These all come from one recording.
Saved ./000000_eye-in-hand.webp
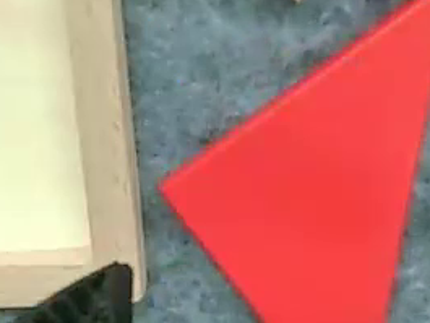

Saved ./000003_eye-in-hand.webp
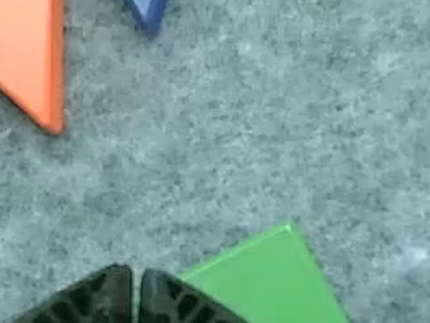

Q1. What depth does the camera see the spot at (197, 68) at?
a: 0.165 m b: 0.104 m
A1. a: 0.165 m

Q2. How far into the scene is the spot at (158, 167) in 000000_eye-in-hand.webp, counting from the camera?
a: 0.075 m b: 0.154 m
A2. b: 0.154 m

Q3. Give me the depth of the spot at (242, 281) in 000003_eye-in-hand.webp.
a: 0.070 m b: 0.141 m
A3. b: 0.141 m

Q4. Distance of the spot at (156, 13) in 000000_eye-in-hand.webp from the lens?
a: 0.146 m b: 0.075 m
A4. a: 0.146 m

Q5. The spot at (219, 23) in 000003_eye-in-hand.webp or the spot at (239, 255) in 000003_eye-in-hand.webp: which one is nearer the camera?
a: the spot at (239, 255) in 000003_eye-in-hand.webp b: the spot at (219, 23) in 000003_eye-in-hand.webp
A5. a: the spot at (239, 255) in 000003_eye-in-hand.webp

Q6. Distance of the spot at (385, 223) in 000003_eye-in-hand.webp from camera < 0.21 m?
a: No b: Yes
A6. b: Yes

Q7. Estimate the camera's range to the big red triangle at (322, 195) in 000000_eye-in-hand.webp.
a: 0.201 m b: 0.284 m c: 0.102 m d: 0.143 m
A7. d: 0.143 m

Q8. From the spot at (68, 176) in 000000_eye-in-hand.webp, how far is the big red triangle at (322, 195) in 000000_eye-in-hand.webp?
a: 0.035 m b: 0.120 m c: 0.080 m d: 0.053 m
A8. d: 0.053 m

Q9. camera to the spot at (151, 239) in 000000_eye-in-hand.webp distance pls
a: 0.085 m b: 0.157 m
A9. b: 0.157 m

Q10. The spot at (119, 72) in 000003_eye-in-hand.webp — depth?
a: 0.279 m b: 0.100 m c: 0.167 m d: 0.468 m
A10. c: 0.167 m

